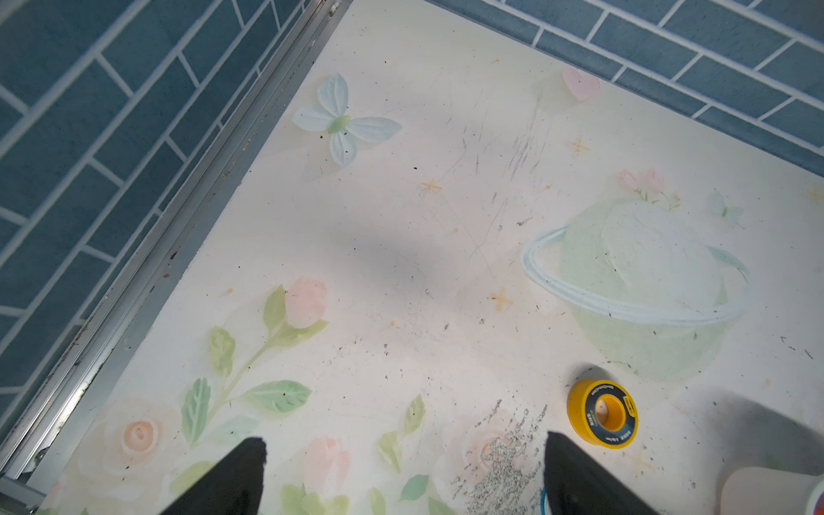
The approach depth from the fingertips to the black-faced yellow spool is about 0.124 metres.
The side offset from the fingertips to the black-faced yellow spool works out to 0.186 metres to the right.
